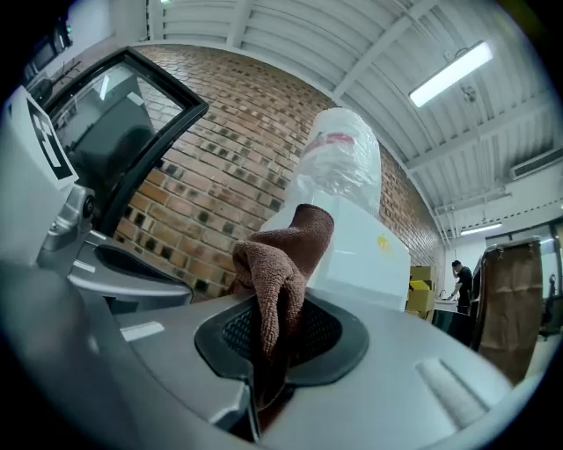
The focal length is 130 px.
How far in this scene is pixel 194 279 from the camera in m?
0.41

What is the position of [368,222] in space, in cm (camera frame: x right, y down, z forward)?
(12.0, 0.1, 16.8)

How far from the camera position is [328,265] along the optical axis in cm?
12.8

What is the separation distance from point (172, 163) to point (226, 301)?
64.6 cm

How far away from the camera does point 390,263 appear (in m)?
0.18

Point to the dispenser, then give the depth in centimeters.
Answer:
(365, 255), 15.3 centimeters

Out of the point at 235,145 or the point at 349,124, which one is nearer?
the point at 349,124

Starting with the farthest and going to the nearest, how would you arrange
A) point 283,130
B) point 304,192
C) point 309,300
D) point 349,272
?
point 283,130
point 304,192
point 349,272
point 309,300

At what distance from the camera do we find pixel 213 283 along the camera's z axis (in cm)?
43.0

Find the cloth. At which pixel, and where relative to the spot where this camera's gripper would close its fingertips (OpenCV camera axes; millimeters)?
[281,264], offset (6, -23, -17)

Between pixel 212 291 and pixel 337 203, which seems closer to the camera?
pixel 337 203

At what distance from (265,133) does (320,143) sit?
472 millimetres

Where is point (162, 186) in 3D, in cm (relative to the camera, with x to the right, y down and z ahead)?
(-48.3, -14.0, 41.4)

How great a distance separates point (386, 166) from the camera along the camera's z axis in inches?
46.86

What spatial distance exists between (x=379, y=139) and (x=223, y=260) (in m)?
2.10

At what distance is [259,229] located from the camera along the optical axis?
0.54 meters

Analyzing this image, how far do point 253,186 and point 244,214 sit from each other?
0.13m

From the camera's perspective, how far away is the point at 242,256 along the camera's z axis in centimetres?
10.1

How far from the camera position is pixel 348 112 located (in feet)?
1.14
